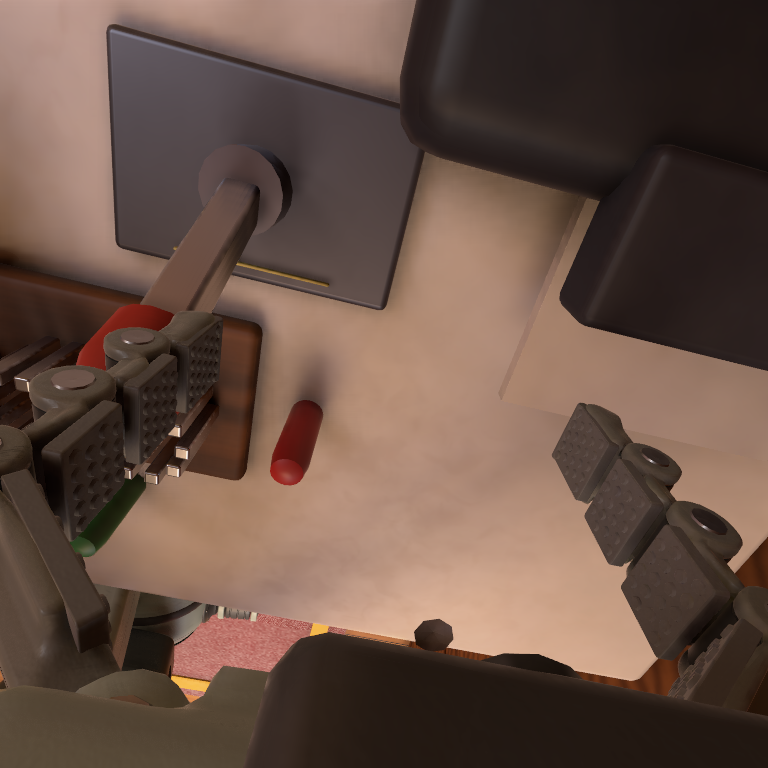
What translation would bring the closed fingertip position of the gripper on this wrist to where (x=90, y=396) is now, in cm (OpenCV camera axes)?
(-6.3, 0.1, -5.9)

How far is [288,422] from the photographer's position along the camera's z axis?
12.94 inches

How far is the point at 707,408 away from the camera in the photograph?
0.904ft

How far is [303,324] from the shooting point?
12.72 inches

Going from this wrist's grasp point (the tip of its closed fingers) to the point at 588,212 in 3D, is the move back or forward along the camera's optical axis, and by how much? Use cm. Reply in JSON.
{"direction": "forward", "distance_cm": 7.6}

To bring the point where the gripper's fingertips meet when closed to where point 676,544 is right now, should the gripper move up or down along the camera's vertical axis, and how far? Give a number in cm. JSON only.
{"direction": "down", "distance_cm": 3.2}

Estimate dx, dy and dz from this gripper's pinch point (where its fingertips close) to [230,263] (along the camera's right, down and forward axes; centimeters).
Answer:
(-7.6, -5.8, 6.2)

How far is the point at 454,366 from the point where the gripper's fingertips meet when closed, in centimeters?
19.2

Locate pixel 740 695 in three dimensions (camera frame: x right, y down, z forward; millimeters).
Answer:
(53, 46, 67)

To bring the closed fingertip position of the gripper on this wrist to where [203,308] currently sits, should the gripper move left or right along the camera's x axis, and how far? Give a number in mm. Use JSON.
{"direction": "left", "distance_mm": 80}

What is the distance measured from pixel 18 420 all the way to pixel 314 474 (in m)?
0.230

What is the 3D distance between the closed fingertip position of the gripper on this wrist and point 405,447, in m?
0.227

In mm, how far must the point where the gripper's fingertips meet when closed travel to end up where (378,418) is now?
210

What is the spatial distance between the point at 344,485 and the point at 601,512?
0.290 metres

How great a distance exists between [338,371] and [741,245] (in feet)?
0.813

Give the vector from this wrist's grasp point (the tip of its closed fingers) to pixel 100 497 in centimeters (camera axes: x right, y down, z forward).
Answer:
(-6.2, 2.1, -5.8)

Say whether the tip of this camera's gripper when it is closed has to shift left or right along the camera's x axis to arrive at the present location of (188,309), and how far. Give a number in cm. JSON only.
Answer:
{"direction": "left", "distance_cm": 8.1}

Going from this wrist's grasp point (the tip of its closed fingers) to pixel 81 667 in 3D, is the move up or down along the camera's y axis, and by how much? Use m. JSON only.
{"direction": "down", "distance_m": 0.033}

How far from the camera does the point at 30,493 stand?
2.70 inches

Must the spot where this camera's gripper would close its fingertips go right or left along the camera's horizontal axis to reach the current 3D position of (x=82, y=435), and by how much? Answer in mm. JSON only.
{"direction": "left", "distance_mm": 59}
